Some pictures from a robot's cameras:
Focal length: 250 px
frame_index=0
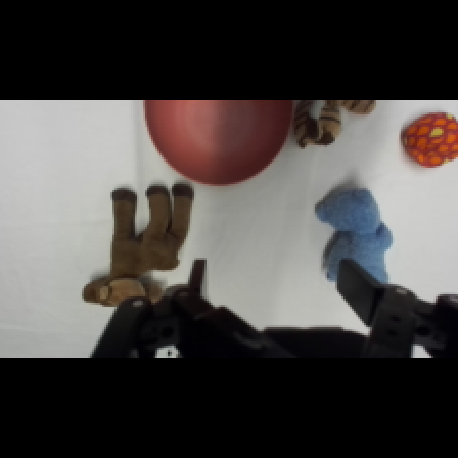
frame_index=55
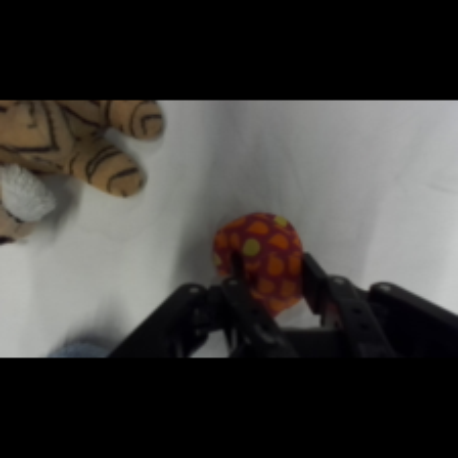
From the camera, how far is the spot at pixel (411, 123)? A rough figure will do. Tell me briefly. It's roughly 8 inches from the lens.
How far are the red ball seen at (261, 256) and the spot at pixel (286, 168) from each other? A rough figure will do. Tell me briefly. I get 3 inches.
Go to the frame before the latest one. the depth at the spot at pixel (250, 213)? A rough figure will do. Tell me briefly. Its depth is about 16 inches.
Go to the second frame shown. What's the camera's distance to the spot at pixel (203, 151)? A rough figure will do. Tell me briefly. Estimated at 7 inches.
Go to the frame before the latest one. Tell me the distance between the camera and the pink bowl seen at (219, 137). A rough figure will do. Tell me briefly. Its depth is about 14 inches.
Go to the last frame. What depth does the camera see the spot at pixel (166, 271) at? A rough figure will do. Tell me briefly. Approximately 7 inches.
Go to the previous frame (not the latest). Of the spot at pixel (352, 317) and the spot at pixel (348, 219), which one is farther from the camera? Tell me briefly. It's the spot at pixel (352, 317).
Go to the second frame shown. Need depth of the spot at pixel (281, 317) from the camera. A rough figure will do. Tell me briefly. 7 inches or so.
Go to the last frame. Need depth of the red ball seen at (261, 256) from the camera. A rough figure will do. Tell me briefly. That's 6 inches.
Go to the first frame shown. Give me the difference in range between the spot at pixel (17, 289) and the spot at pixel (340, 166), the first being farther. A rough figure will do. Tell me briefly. Depth difference is 3 inches.
